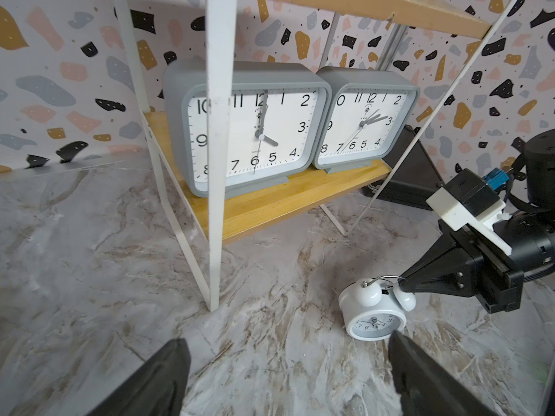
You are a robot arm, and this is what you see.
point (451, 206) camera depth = 205 mm
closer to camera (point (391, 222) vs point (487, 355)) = point (487, 355)
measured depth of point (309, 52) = 583 mm
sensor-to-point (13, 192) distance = 369 mm
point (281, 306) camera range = 344 mm
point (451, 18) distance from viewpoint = 172 mm
